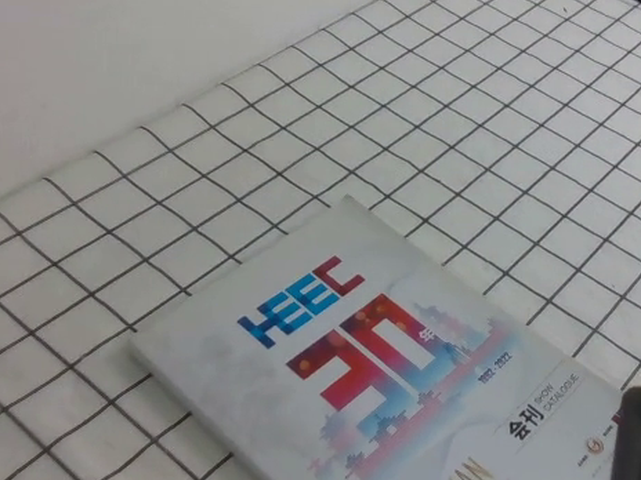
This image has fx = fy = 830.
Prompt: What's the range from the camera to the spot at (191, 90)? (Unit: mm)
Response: The camera is separated from the spot at (191, 90) by 748 millimetres.

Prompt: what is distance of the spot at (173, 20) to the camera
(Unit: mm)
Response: The spot at (173, 20) lies at roughly 678 millimetres from the camera.

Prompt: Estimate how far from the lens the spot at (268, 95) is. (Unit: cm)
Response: The camera sees the spot at (268, 95) at a depth of 77.8 centimetres.

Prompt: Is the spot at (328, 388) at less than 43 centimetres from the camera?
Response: no

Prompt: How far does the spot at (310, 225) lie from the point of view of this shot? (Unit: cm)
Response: Relative to the camera, the spot at (310, 225) sits at a depth of 65.3 centimetres.

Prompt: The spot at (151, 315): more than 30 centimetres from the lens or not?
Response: yes

